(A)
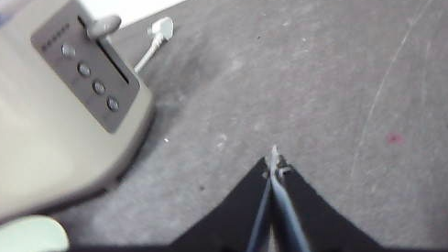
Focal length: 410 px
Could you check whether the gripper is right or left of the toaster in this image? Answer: Right.
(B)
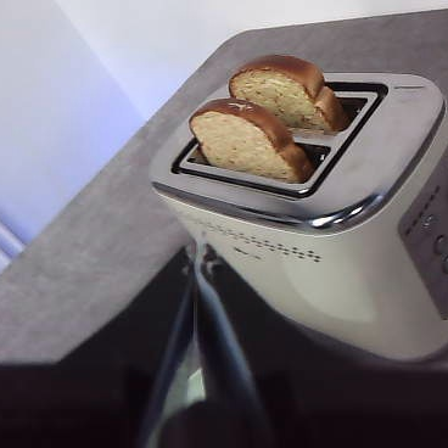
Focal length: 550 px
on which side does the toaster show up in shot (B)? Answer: Right.
